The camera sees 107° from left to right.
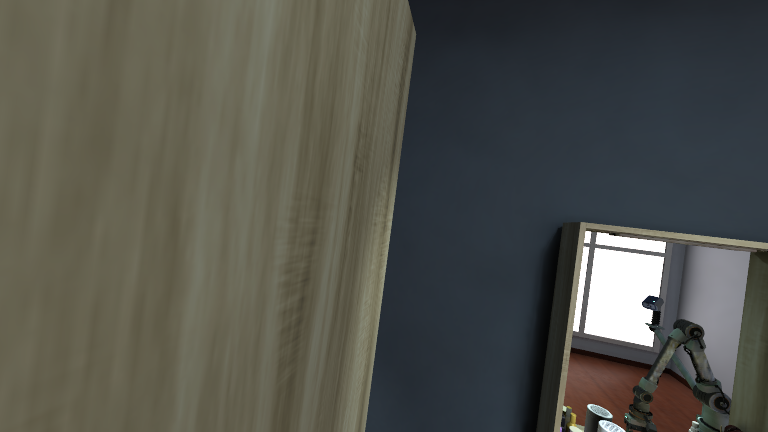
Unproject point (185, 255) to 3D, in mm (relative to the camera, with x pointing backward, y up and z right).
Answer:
(-133, -18, -93)

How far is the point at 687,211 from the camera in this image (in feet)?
2.879

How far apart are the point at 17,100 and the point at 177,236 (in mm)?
65

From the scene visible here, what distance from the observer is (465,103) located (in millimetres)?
1064

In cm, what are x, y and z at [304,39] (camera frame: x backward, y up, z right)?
(-20.0, 12.4, -5.6)

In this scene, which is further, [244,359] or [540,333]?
[540,333]

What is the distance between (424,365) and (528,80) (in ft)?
3.616

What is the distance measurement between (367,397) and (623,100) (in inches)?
45.35

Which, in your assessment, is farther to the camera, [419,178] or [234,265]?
[419,178]

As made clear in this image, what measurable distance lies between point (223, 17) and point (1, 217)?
0.115m

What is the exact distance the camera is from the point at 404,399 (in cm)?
108.6

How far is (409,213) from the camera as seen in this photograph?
1.106 m

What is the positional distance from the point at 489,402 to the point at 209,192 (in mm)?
1187

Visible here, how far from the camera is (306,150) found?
21.9 centimetres

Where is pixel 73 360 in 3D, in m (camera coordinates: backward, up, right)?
(-0.098, -0.049, -0.106)

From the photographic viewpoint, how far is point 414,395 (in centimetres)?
107.7

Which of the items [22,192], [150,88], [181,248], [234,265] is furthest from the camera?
[234,265]

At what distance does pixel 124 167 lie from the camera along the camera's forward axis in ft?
0.345

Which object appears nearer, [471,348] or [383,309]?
[471,348]

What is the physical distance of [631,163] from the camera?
92.0cm

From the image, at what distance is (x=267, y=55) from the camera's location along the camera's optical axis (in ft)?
0.550

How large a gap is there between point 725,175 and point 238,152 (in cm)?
131.0

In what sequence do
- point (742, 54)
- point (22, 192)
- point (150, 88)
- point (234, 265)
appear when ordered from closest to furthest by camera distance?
point (22, 192), point (150, 88), point (234, 265), point (742, 54)
